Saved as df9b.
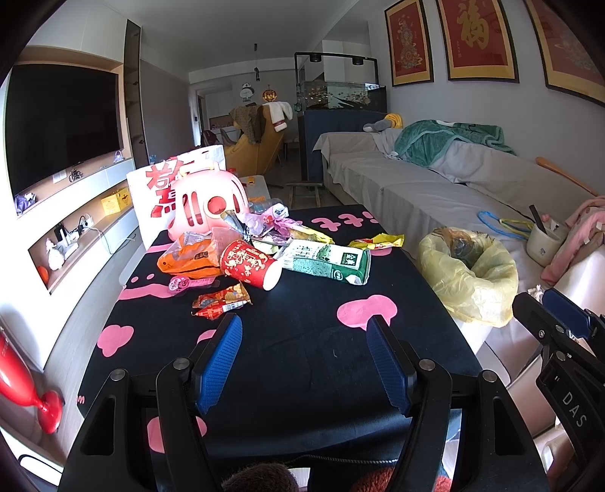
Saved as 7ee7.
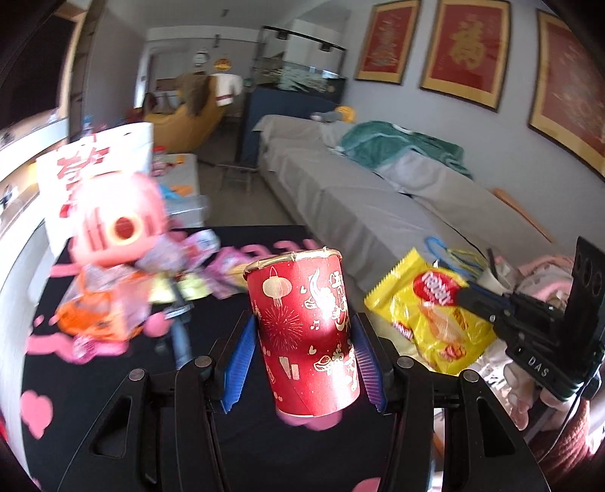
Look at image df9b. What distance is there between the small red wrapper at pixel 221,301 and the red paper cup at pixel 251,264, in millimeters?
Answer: 73
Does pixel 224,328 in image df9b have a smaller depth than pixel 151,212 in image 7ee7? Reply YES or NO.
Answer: YES
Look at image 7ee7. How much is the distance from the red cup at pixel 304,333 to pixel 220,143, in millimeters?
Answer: 3400
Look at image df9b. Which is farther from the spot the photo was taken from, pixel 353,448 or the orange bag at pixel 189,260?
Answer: orange bag at pixel 189,260
